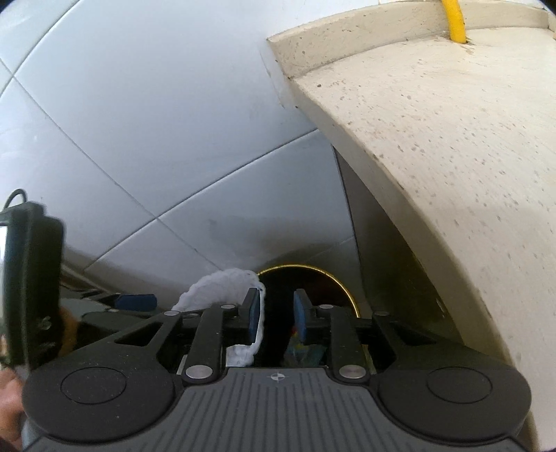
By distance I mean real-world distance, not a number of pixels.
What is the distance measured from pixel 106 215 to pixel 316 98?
0.264 metres

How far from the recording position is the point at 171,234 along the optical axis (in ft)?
1.065

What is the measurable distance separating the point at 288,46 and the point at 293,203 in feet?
0.679

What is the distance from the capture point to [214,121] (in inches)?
8.96

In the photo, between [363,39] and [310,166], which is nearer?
[363,39]

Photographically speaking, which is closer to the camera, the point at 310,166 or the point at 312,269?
the point at 310,166

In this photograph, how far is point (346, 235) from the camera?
44.4cm

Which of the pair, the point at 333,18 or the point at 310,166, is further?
the point at 310,166

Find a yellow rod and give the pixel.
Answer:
(455,21)

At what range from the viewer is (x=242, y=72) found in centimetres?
19.8

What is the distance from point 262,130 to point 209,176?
0.077 meters

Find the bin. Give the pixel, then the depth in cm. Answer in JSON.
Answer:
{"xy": [302, 266], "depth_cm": 40.2}

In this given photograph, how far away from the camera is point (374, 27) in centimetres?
17.0

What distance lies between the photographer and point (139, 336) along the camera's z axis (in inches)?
2.89

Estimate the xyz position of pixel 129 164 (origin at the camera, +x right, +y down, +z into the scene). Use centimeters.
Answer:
(-15.3, -7.2, 22.9)

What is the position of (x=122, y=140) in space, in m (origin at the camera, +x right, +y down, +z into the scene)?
(-0.150, -0.091, 0.207)

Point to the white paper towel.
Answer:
[222,288]

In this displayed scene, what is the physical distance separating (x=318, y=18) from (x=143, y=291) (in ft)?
1.509

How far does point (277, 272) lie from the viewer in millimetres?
425

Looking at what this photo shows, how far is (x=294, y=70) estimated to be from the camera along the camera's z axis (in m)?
0.193
